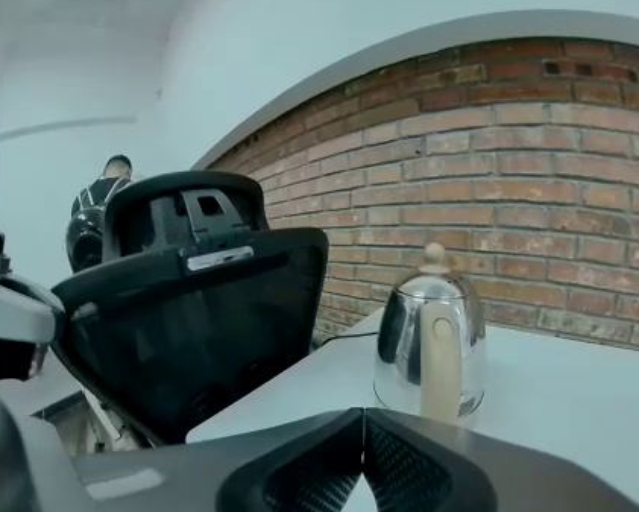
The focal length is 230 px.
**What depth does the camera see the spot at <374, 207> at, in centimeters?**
around 67.6 centimeters

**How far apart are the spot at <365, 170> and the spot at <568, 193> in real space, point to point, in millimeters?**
around 536 millimeters

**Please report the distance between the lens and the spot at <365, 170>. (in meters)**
around 0.682 meters

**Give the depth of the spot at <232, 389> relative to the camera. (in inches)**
around 16.4 inches

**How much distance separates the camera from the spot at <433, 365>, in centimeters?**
around 15.1 centimeters

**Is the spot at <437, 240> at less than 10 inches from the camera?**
no

